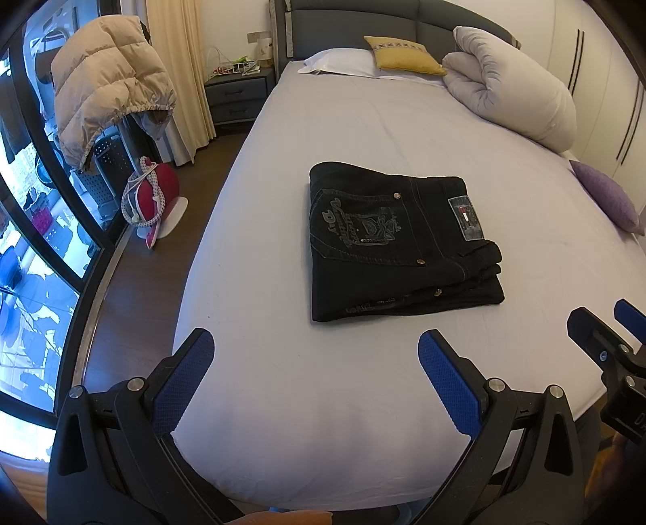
What's the range from the camera to the spot at [484, 297]?
315 mm
Compare the depth of the spot at [372, 446] and the spot at [366, 133]; which is closer to the camera?
The spot at [372, 446]
How far off is the spot at [484, 297] from the spot at [268, 427]?
346 mm
Now determine: the spot at [240, 400] or the spot at [404, 126], which is farther from the camera?
The spot at [404, 126]
